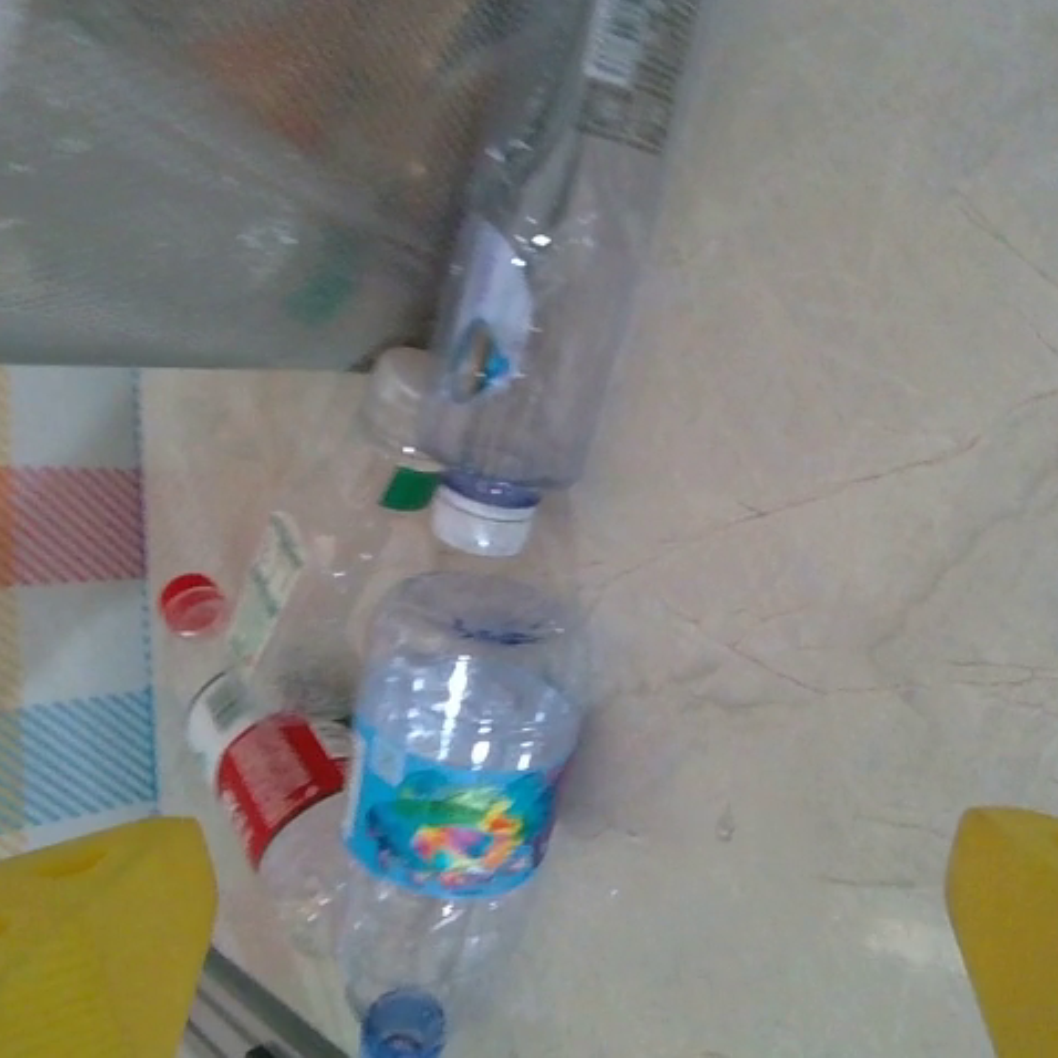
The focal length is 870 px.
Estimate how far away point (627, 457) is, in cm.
27.9
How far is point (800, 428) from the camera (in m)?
0.23
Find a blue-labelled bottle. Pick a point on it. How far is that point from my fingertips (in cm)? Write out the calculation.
Where the fingertips would meet: pixel (576, 857), depth ≈ 9.3 cm
Blue-labelled bottle: pixel (468, 720), depth ≈ 24.8 cm
Forward = object depth − fingertip depth = 24.8 − 9.3 = 15.5 cm
Right of the fingertips ≈ -2.9 cm
Down from the fingertips ≈ 1.9 cm
Total distance = √(forward² + right² + down²) = √(15.5² + (-2.9)² + 1.9²) = 15.9 cm
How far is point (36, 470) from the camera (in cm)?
64.0
